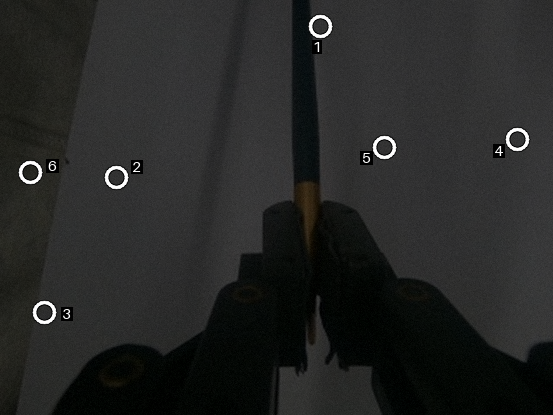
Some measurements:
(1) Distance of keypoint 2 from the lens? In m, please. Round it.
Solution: Roughly 0.20 m.
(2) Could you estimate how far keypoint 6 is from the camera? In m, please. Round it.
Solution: Depth: 0.21 m.
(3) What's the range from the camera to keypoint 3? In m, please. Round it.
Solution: 0.19 m from the camera.
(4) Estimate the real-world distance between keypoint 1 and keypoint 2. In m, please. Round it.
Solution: Around 0.13 m.
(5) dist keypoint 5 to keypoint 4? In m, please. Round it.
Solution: 0.07 m
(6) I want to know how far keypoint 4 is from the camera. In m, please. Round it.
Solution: Around 0.20 m.
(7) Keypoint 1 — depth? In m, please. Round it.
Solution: Maybe 0.20 m.
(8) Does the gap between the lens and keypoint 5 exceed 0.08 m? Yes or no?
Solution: yes
